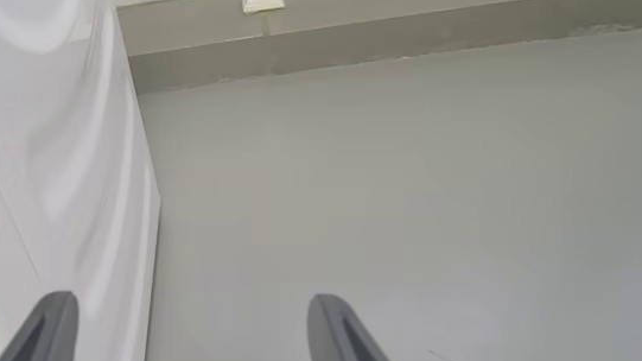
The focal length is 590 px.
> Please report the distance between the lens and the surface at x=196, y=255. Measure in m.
It's 0.641 m away.
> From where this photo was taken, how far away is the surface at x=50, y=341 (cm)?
The depth is 7.9 cm.
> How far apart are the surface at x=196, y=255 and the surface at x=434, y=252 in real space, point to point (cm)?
My estimate is 25.4 cm.
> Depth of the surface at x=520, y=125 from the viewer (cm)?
Its depth is about 83.5 cm.
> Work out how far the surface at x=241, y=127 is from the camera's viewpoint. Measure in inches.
Close to 33.3 in.
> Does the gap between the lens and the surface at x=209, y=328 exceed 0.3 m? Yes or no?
Yes.
